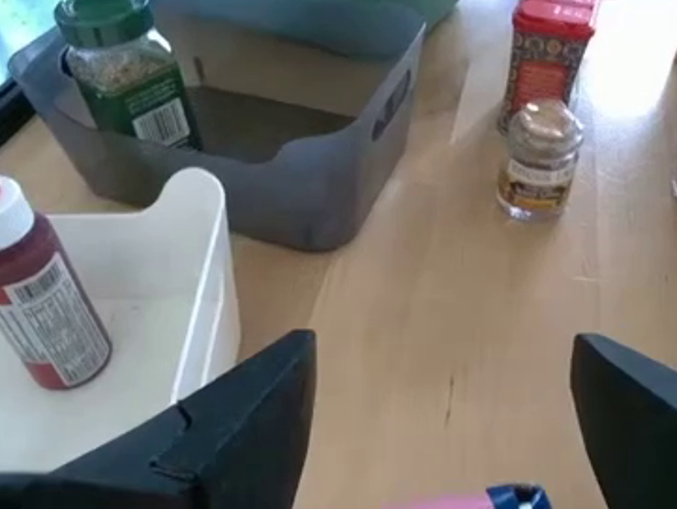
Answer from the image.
**If a hook dragged the green-capped spice jar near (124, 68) horizontally until it reached the nearer side edge of the picture, would it move left or right?**
left

**Counting everything to the gripper's right as seen by the camera, is the green-capped spice jar one of the things counted?**
no

